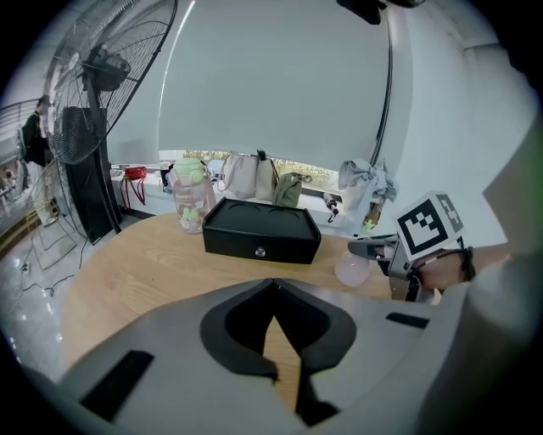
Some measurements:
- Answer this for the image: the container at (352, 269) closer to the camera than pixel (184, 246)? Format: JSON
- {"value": true}
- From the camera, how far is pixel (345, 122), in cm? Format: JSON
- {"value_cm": 69.7}
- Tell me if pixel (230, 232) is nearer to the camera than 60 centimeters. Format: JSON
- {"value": true}
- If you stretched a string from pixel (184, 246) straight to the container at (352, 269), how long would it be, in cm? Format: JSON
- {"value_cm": 36.9}
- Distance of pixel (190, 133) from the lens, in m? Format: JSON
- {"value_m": 0.743}
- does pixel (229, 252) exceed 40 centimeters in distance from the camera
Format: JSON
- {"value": false}
